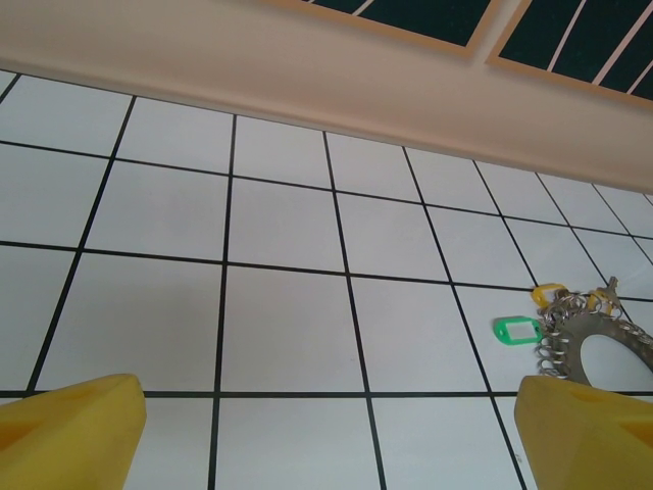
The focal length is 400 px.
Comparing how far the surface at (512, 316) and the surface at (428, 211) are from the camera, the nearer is the surface at (512, 316).
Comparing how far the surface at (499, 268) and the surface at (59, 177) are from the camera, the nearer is the surface at (59, 177).
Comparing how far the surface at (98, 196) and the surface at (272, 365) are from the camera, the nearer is the surface at (272, 365).
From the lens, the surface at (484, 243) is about 16.3 inches away.
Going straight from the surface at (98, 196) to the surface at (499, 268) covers 14.3 inches.
